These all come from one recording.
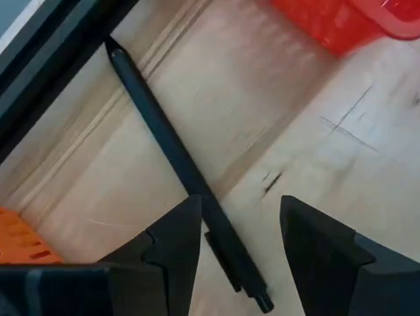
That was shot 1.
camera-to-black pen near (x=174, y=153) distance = 132 millimeters
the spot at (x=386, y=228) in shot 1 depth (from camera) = 122 millimeters
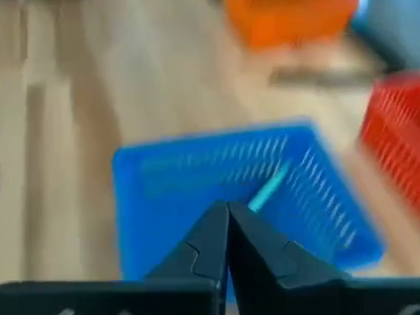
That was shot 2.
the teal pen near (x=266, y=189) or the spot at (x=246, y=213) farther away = the teal pen near (x=266, y=189)
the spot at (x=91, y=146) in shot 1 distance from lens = 141 millimeters
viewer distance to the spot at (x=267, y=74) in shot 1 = 131 millimeters
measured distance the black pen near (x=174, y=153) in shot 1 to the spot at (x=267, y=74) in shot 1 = 57 millimeters
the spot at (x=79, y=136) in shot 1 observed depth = 142 millimeters
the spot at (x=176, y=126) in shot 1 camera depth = 135 millimeters
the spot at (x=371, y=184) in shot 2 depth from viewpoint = 285 millimeters
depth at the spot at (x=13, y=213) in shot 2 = 242 millimeters
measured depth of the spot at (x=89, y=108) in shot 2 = 314 millimeters
